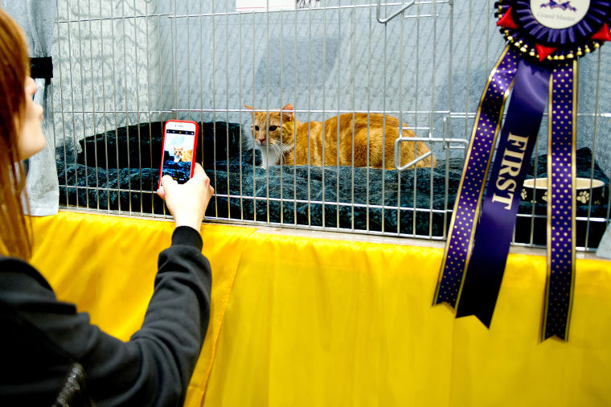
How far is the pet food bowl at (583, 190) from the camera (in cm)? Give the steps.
Opposite edges: (522, 189), (604, 192)
Actual size ≈ 21.4 cm
Apparent size = sqrt((604 - 522)^2 + (192 - 189)^2) = 82 px
Focal length ≈ 490 px
Depth = focal length * actual size / apparent size = 490 * 21.4 / 82 = 127.9 cm
